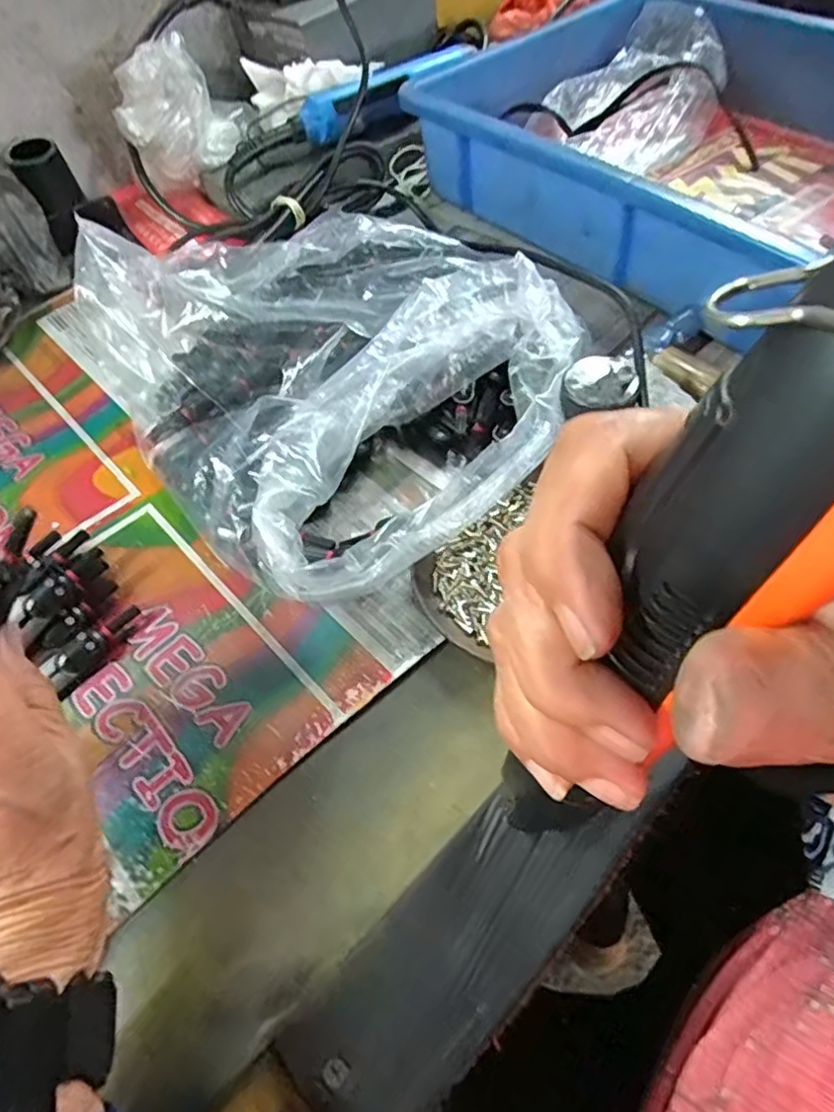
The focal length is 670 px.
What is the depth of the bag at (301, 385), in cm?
38.6
